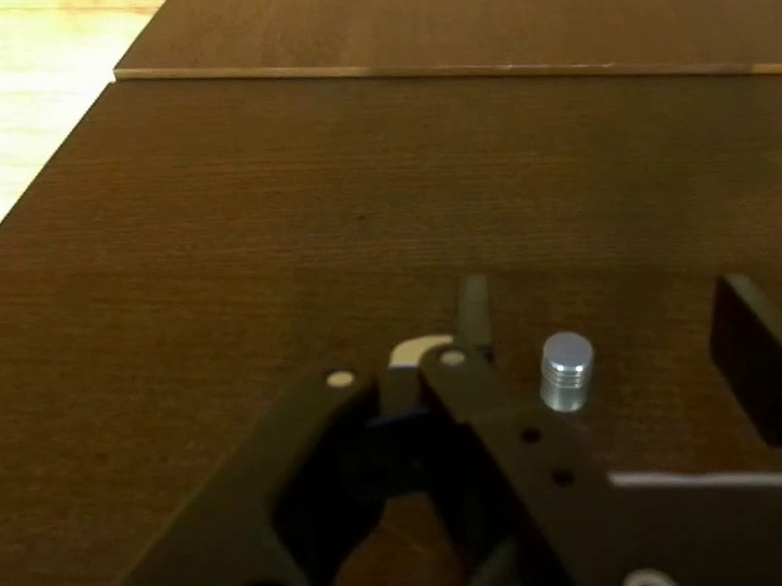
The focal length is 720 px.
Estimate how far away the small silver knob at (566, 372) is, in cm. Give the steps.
Actual span ≈ 1.1 cm
Edge pixels: (541, 369), (591, 375)
Apparent span = sqrt((591 - 541)^2 + (375 - 369)^2) = 50 px
Distance = focal length * actual span / apparent span = 720 * 1.1 / 50 = 15.8 cm
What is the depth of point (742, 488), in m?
0.095
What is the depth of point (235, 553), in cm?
8.2
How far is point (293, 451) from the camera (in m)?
0.099
